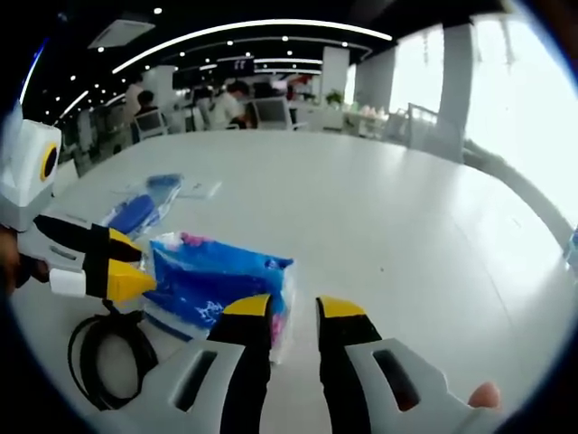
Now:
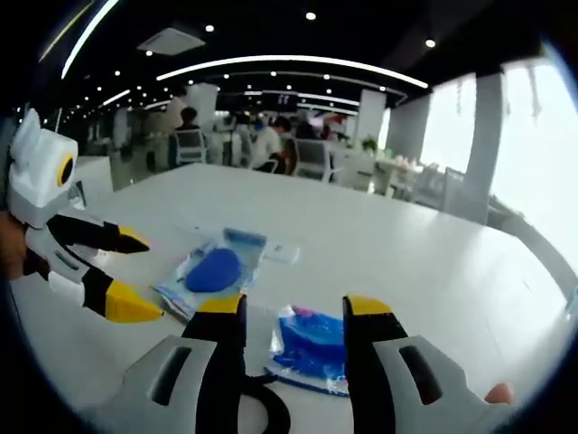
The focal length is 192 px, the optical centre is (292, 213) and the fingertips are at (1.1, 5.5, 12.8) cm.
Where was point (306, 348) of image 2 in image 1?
[182, 280]
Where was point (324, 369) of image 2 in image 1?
[207, 307]
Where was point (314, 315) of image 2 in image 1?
[204, 242]
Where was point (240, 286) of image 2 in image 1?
[144, 223]
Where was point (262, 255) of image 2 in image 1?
[175, 193]
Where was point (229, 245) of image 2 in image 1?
[149, 191]
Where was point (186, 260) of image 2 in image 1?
[111, 214]
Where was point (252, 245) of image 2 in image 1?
[167, 186]
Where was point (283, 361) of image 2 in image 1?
[156, 297]
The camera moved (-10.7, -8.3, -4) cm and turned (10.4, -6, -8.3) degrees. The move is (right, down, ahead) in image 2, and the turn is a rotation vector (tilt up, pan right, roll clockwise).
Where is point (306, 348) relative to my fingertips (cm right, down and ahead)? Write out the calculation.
Same point in image 1: (182, 280)
Lens distortion: too large to triangulate
Depth ≈ 17.8 cm
Right of the camera ≈ 1.6 cm
Down from the camera ≈ 15.4 cm
Offset = (right, down, depth) - fingertips = (1.6, 15.4, 17.8) - (1.1, 5.5, 12.8) = (0.5, 9.9, 5.0) cm
If I closed now, would that point be between the fingertips? no
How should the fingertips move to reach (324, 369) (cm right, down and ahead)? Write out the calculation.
Same point in image 1: (207, 307)
Lens distortion: too large to triangulate
Depth ≈ 16.1 cm
Right of the camera ≈ 3.6 cm
Down from the camera ≈ 17.6 cm
Offset = (right, down, depth) - fingertips = (3.6, 17.6, 16.1) - (1.1, 5.5, 12.8) = (2.5, 12.1, 3.3) cm
If I closed now, would that point be between the fingertips? no
